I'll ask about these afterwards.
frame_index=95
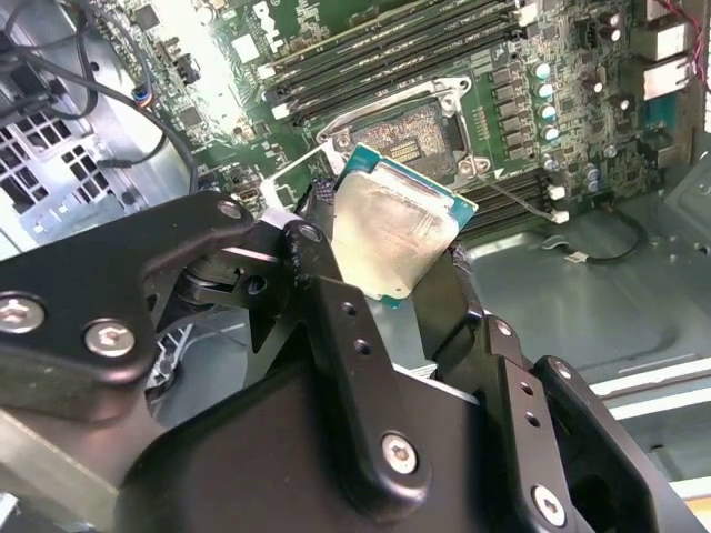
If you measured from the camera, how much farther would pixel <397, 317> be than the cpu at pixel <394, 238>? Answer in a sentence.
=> The depth of pixel <397, 317> exceeds that of the cpu at pixel <394, 238> by 0.166 m.
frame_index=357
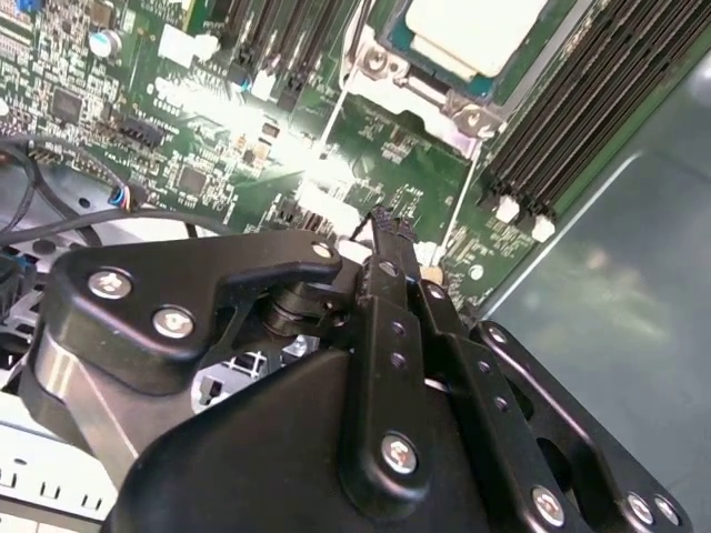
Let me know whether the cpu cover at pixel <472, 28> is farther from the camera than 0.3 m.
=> Nope.
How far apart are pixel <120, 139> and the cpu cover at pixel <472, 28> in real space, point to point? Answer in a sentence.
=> A string stretched from pixel <120, 139> to the cpu cover at pixel <472, 28> would measure 0.155 m.
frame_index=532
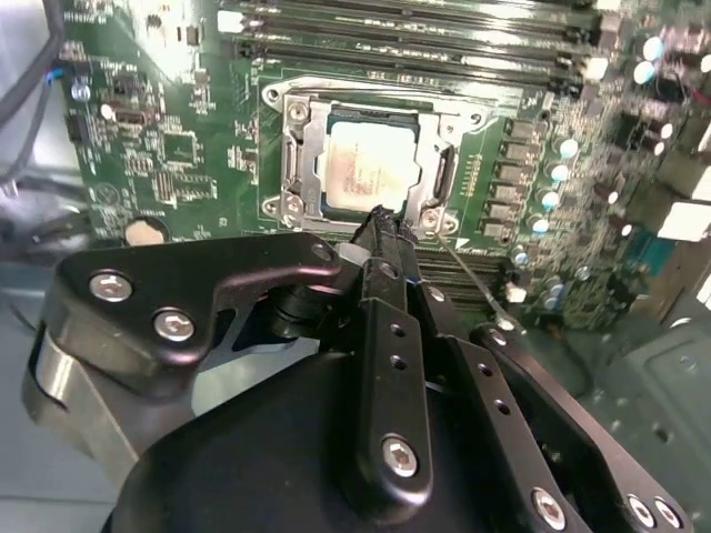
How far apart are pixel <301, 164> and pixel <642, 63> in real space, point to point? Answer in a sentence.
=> The distance of pixel <301, 164> from pixel <642, 63> is about 0.154 m.
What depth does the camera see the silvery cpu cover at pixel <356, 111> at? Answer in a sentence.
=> The silvery cpu cover at pixel <356, 111> is at a depth of 0.201 m.
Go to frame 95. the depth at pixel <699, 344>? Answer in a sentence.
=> Measured from the camera, pixel <699, 344> is 0.211 m away.
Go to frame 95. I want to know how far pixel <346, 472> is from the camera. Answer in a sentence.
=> The distance from the camera to pixel <346, 472> comes out to 0.060 m.
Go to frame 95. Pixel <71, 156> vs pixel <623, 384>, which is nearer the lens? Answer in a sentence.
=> Depth-wise, of pixel <71, 156> and pixel <623, 384>, the nearer is pixel <623, 384>.
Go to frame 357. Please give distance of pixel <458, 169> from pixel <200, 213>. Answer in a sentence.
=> Pixel <458, 169> and pixel <200, 213> are 0.124 m apart.
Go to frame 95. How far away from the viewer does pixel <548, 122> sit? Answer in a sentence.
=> The camera is separated from pixel <548, 122> by 0.282 m.
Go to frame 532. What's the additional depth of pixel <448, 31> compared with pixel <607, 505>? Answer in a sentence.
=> Along the optical axis, pixel <448, 31> lies beyond pixel <607, 505> by 0.107 m.
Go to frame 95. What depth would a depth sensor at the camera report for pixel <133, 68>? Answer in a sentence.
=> Along the camera's viewing axis, pixel <133, 68> is 0.267 m out.
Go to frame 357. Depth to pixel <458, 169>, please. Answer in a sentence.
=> Pixel <458, 169> lies at roughly 0.200 m from the camera.
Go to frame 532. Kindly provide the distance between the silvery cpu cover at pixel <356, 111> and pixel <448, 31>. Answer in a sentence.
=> Measured in 3D, the distance from the silvery cpu cover at pixel <356, 111> to pixel <448, 31> is 0.051 m.
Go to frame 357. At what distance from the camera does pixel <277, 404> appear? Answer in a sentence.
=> The depth at pixel <277, 404> is 0.068 m.
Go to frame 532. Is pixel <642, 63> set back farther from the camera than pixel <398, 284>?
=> Yep.
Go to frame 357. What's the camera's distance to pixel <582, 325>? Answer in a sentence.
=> The camera is separated from pixel <582, 325> by 0.235 m.
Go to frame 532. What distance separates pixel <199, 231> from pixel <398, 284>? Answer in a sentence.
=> As the crow flies, pixel <199, 231> to pixel <398, 284> is 0.152 m.
